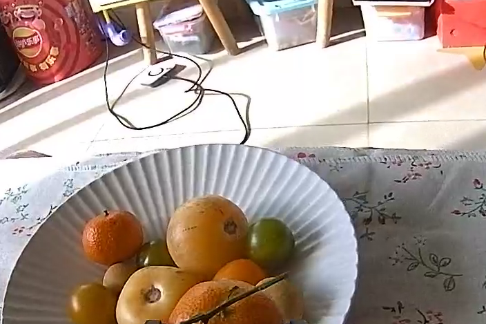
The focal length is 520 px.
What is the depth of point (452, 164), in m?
0.333
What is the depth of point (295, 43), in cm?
117.8
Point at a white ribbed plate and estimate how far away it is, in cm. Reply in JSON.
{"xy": [265, 182], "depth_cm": 32.2}
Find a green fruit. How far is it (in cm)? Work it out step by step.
Location: (269, 238)
Opposite edges: (248, 244), (294, 244)
Size in the image = 294 - 248 = 46 px
True size ≈ 2.5 cm
Distance = focal length × true size / size in the image = 520 × 2.5 / 46 = 28.3 cm
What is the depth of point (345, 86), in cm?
101.9
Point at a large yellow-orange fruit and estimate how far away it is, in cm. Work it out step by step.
Location: (208, 229)
Opposite edges: (172, 257), (242, 212)
Size in the image = √((242 - 172)² + (257 - 212)²) = 83 px
True size ≈ 4.7 cm
Distance = focal length × true size / size in the image = 520 × 4.7 / 83 = 29.4 cm
